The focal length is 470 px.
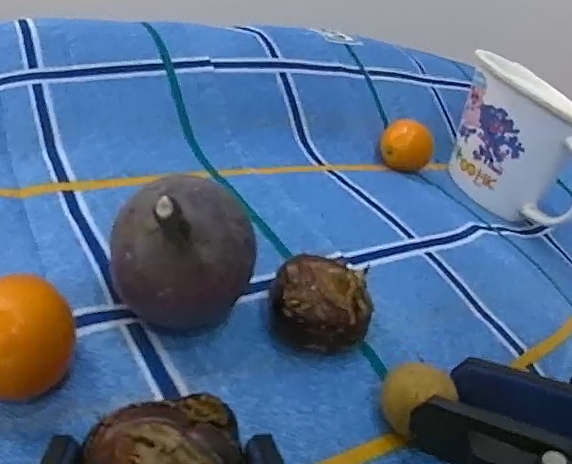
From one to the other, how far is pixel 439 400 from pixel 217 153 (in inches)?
7.09

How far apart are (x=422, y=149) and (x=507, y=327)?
0.462 ft

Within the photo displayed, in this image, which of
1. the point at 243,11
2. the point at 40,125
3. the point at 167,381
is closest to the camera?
the point at 167,381

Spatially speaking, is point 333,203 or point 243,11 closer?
point 333,203

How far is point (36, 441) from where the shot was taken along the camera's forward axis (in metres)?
0.107

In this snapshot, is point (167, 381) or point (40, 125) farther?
point (40, 125)

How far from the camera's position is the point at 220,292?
14.3 cm

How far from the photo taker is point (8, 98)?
0.208 meters

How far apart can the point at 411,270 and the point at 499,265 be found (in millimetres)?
63

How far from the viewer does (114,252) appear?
0.142 meters

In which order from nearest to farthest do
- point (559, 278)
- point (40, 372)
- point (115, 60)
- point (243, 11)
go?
1. point (40, 372)
2. point (115, 60)
3. point (559, 278)
4. point (243, 11)

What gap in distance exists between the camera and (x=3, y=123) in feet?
0.666

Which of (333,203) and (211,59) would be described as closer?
(333,203)

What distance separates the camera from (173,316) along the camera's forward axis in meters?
0.142

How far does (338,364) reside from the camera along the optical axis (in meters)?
0.163

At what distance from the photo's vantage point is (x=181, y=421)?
0.102m

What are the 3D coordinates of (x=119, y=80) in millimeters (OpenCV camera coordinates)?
(-88, -89, 243)

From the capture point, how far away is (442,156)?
360 millimetres

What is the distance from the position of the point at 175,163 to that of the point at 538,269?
21.6 cm

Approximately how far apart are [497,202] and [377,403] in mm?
215

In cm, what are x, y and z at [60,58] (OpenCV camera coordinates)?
(-11.8, -10.5, 23.0)

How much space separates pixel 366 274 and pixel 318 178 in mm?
81

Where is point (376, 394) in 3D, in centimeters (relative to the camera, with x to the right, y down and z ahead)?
(3.4, 5.5, 15.6)
